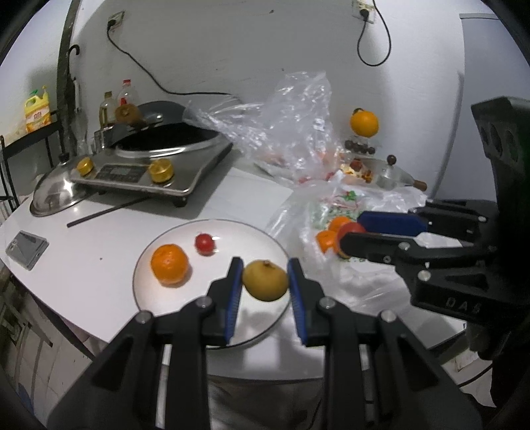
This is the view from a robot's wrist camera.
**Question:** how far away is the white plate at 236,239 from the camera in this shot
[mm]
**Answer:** It's roughly 269mm from the lens.

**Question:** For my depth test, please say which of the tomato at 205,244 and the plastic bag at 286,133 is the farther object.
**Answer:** My answer is the plastic bag.

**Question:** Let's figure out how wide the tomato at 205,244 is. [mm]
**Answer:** Around 26mm, I'd say.

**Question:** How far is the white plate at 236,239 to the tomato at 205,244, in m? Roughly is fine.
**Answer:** Around 0.05m.

